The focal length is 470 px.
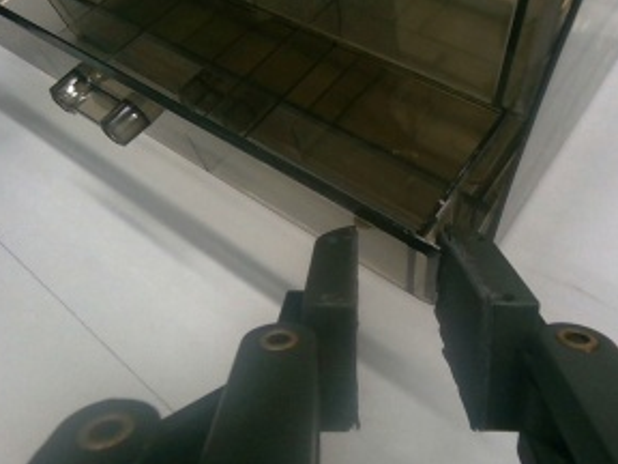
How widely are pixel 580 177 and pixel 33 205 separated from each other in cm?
21.8

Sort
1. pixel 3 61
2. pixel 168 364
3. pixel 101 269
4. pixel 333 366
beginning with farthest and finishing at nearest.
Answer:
pixel 3 61 → pixel 101 269 → pixel 168 364 → pixel 333 366

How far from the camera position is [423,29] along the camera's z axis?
99 mm

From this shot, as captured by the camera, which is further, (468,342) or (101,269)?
(101,269)

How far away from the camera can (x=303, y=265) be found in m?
0.168

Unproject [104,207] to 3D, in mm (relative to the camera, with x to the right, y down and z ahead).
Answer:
(-82, -10, 197)

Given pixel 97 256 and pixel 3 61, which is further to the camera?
pixel 3 61

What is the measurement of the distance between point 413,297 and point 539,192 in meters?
0.063

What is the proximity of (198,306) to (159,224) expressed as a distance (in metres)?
0.040

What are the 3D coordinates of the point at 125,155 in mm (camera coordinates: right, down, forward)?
(-78, -33, 209)

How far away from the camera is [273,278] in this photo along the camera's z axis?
6.60 inches

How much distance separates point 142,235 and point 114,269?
0.053 feet

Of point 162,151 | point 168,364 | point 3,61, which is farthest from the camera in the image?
point 3,61

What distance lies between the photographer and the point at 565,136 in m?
0.161

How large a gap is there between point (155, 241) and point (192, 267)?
0.065 feet

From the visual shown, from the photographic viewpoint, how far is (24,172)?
21.5cm

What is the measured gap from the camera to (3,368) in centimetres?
17.1

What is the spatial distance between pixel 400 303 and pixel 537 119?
0.083 meters

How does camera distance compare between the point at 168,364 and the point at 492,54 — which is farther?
the point at 168,364

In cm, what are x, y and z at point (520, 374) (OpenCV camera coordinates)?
(3.4, 2.3, 7.2)

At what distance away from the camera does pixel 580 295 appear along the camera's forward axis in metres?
0.143

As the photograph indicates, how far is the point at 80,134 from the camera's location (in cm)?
22.0

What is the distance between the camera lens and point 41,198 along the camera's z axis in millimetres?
206
